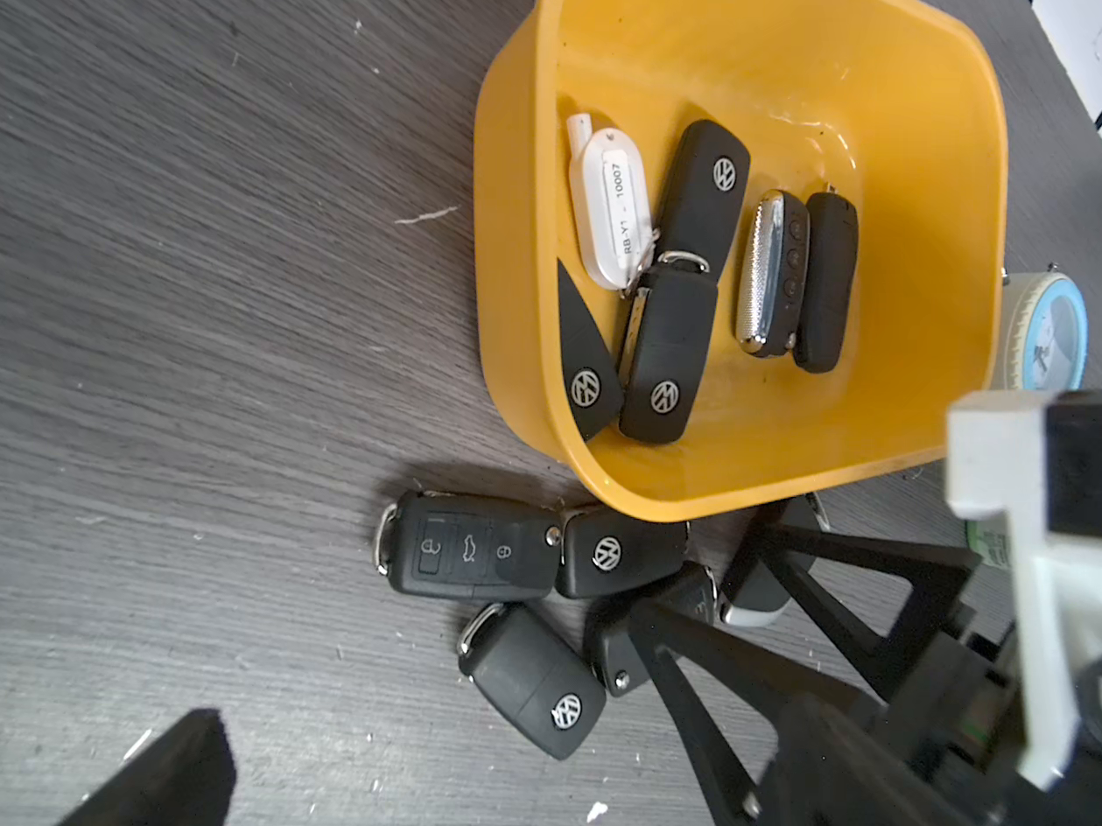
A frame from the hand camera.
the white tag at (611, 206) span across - 2.9 cm
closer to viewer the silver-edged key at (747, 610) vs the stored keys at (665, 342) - the stored keys
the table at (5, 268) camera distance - 15.0 cm
